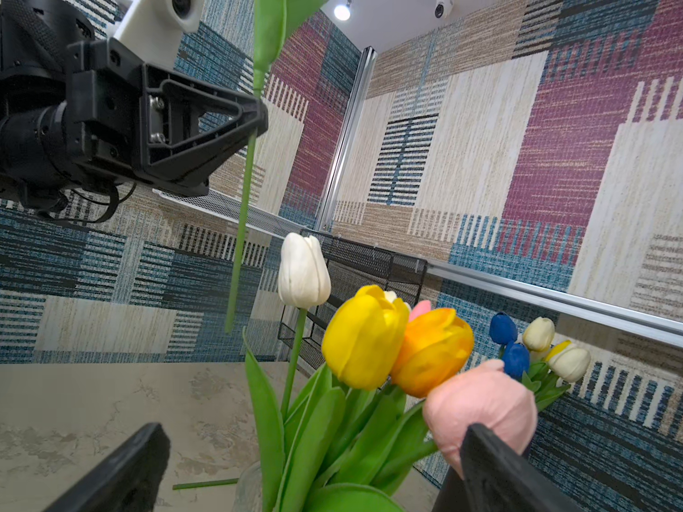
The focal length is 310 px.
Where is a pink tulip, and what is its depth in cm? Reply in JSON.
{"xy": [478, 397], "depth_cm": 12.2}
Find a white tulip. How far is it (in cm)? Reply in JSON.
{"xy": [539, 332], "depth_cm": 42.2}
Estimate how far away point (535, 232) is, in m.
0.564
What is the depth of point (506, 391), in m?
0.120
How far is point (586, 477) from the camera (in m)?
0.469
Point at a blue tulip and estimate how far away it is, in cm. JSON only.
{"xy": [502, 328], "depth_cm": 43.2}
